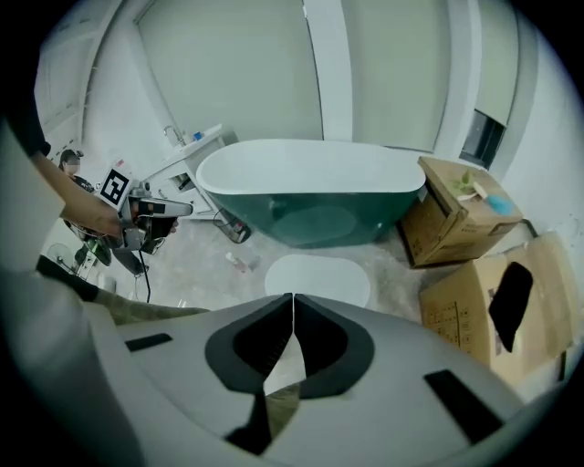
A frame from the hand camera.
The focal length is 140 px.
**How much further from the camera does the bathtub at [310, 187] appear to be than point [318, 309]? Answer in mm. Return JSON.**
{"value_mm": 474}

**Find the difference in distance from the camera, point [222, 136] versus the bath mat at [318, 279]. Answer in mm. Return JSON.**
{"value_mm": 297}

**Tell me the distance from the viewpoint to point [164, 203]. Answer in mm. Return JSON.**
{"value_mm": 247}

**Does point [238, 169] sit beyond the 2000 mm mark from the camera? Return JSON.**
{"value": false}

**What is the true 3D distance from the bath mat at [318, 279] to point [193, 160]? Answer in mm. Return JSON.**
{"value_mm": 1231}

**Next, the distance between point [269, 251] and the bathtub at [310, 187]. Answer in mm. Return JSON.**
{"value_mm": 700}

